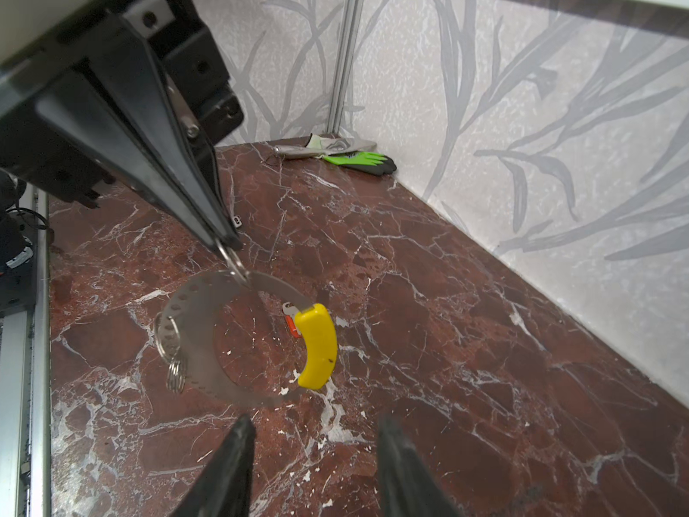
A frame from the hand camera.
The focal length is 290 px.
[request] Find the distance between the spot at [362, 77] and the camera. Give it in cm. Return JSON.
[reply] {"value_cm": 81.4}
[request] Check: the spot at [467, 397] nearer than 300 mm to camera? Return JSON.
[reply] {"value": false}
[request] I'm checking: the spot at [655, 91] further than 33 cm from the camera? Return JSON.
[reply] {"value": true}
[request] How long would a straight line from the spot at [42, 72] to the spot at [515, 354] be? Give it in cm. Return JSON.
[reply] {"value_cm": 54.2}
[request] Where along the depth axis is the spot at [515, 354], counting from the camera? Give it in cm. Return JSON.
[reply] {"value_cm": 45.5}
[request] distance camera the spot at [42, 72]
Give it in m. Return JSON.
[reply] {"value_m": 0.093}
